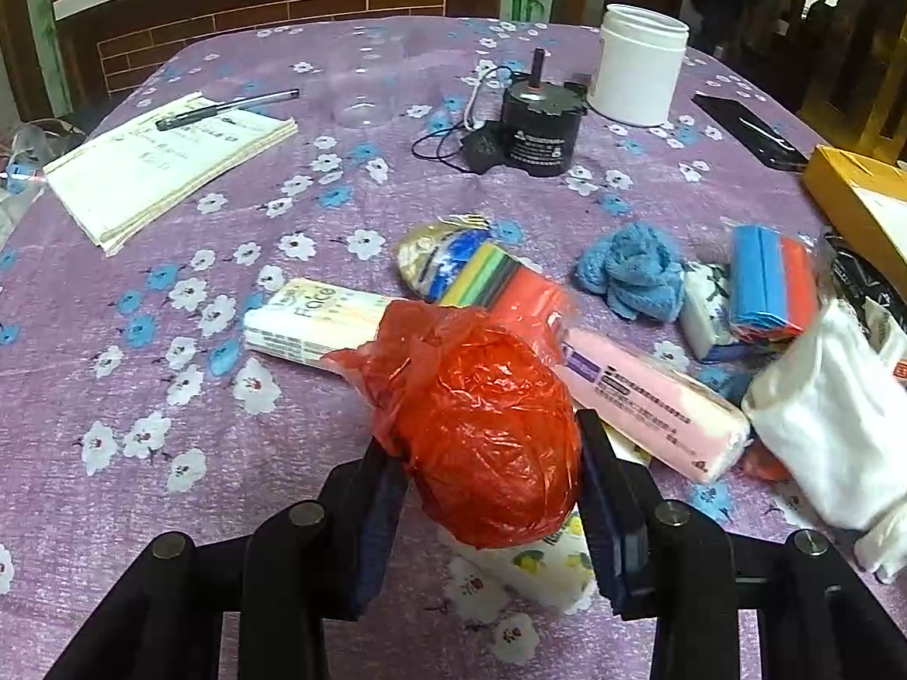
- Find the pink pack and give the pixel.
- (652, 411)
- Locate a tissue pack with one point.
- (314, 322)
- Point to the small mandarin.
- No small mandarin in this image
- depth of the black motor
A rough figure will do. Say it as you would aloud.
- Thirty-two centimetres
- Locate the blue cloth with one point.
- (637, 272)
